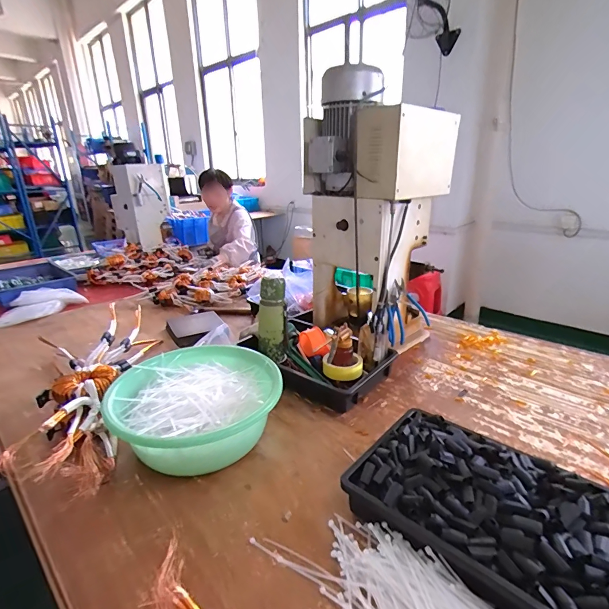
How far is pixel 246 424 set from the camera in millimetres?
585

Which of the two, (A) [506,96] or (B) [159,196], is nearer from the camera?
(B) [159,196]

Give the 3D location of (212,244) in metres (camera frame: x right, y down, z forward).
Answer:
(-0.544, -0.358, 2.170)

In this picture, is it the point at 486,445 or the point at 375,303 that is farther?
the point at 375,303

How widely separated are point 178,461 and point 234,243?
133.2 cm

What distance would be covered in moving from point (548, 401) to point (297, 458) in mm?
579

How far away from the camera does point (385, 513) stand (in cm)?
51.2

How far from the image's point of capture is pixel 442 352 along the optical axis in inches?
40.84

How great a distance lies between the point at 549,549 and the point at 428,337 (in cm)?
72.6

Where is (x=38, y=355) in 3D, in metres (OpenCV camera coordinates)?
(-0.735, 0.142, 1.012)

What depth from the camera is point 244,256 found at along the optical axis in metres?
1.817

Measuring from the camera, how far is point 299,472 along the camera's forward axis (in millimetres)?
637

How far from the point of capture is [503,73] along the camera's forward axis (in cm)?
220.3

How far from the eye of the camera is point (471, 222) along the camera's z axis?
258.0cm

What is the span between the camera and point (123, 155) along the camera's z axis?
5.304 ft

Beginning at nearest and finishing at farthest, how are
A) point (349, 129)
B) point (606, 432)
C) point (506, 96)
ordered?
point (606, 432) < point (349, 129) < point (506, 96)

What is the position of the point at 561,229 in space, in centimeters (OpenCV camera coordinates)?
(166.4, -48.8, 237.5)

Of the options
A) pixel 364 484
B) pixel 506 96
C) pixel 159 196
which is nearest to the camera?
pixel 364 484

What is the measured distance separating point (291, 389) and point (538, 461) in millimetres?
489

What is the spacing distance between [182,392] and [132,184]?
136.9 centimetres

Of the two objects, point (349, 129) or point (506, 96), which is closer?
point (349, 129)

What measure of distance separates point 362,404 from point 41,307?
1.133 m

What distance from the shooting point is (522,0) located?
2010 millimetres
